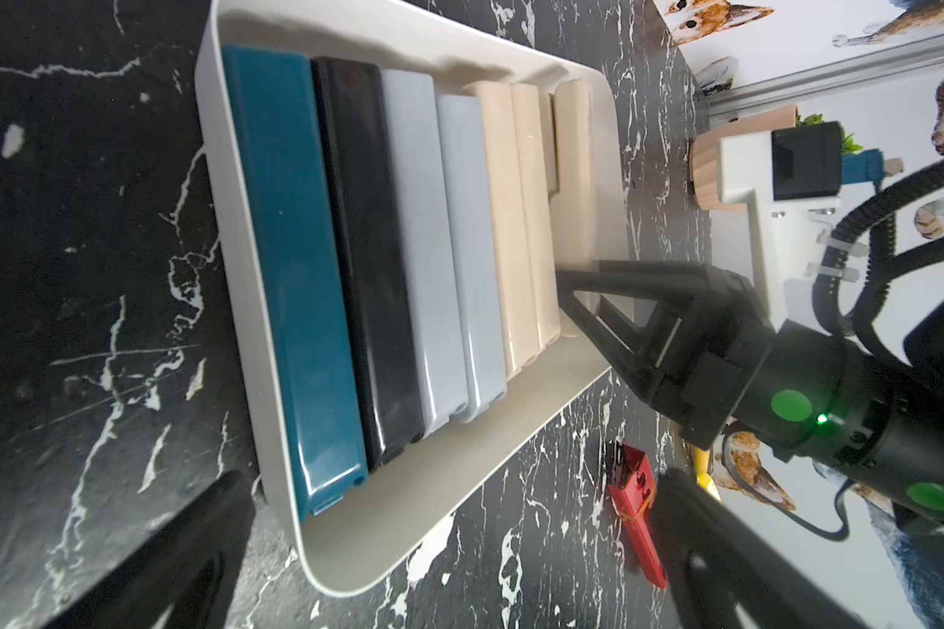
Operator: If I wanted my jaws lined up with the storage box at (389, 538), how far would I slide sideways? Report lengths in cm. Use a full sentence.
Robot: Measured left/right from the fingertips, the storage box at (389, 538) sits 2.4 cm left.
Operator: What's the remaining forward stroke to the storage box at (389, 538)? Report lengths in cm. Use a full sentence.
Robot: The along-axis distance from the fingertips to the storage box at (389, 538) works out to 2.8 cm.
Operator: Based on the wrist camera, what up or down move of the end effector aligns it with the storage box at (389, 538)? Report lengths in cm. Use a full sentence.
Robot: The TCP, moving up or down in the tool frame to center on the storage box at (389, 538), needs to go 6.3 cm down.
